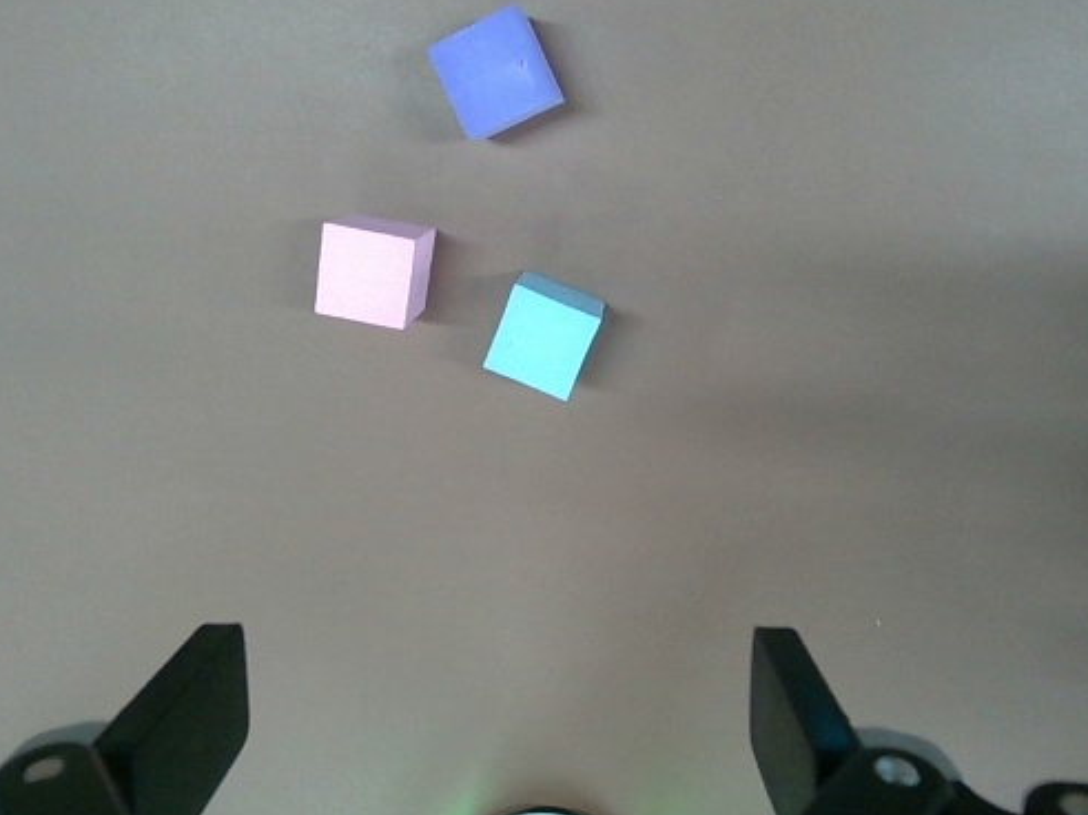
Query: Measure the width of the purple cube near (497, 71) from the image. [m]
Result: 0.064 m
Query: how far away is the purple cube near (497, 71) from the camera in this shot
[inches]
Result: 20.3 in
